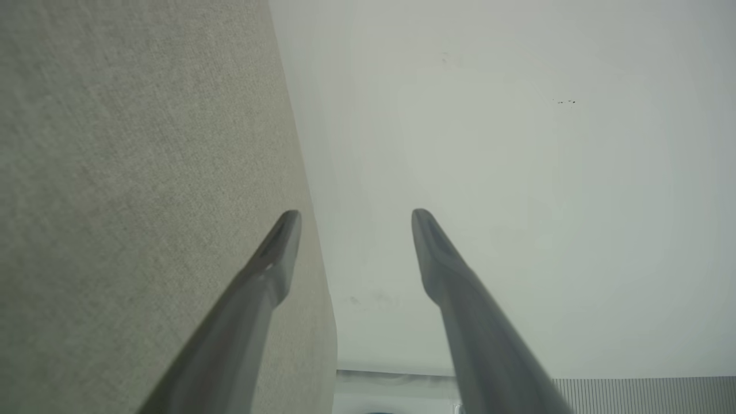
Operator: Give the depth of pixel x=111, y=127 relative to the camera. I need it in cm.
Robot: 11.9cm
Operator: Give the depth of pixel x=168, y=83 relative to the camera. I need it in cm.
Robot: 14.8cm
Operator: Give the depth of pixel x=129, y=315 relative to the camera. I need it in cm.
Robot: 12.8cm
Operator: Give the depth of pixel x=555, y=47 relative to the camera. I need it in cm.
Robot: 46.7cm
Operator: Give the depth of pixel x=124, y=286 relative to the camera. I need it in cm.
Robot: 12.6cm
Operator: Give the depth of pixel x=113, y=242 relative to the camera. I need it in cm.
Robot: 12.1cm
